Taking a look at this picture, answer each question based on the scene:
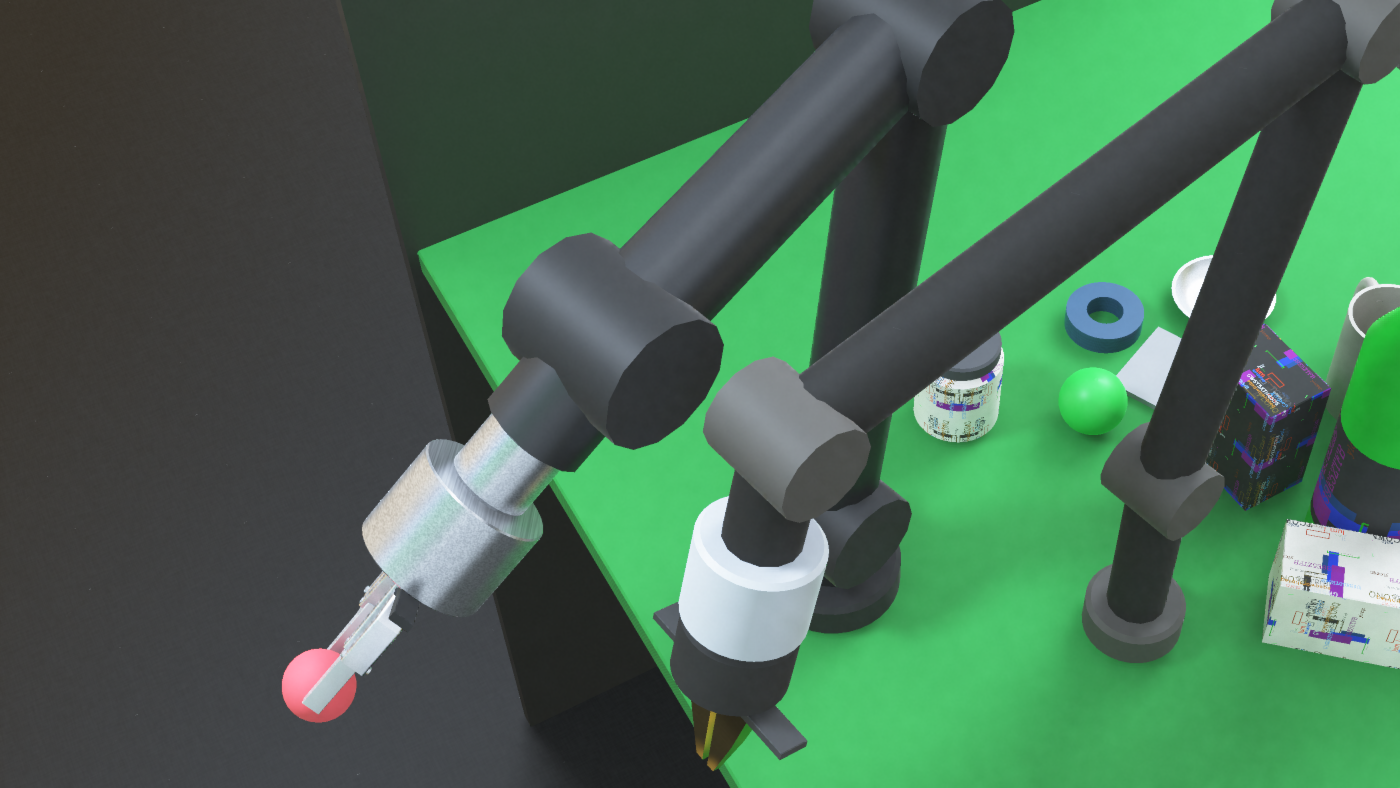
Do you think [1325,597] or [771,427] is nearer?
[771,427]

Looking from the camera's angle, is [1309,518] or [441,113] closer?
[1309,518]

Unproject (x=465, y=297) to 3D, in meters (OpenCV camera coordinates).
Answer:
(-0.217, -0.089, 1.711)

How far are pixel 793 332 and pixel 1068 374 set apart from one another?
24.5cm

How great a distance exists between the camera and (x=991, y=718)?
4.595ft

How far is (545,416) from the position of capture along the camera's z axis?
1.00m

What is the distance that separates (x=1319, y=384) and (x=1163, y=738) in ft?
0.98

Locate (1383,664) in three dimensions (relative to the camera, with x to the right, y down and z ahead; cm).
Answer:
(51.9, 20.5, 140.6)

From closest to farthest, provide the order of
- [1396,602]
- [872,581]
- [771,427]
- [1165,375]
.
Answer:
[771,427], [1396,602], [872,581], [1165,375]

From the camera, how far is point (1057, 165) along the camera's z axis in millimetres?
1774

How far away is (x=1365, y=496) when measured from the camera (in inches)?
53.99

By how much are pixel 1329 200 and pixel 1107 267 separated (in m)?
0.23

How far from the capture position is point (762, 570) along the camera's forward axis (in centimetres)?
96.1

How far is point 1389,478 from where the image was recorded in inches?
52.96

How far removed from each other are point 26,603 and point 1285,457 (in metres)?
1.84

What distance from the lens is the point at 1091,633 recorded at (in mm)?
1425

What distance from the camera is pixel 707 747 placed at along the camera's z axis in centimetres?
109.4
